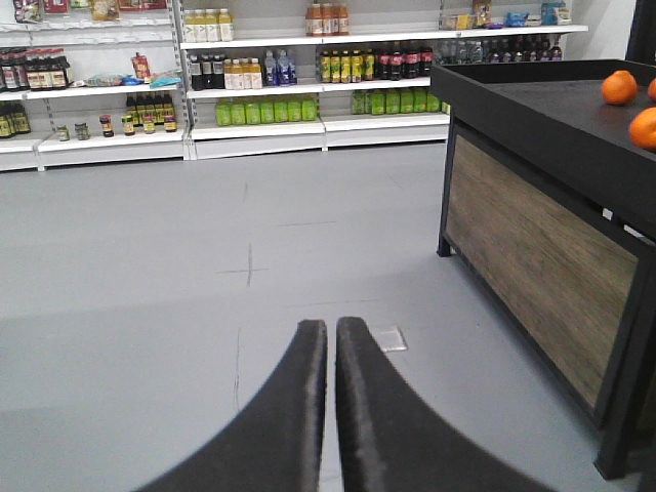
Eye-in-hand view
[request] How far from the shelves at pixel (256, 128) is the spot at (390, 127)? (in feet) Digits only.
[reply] 3.1
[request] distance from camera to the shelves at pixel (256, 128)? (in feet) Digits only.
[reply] 11.7
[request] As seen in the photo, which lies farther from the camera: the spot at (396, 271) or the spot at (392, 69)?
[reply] spot at (392, 69)
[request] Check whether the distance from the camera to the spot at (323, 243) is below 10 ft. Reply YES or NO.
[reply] YES
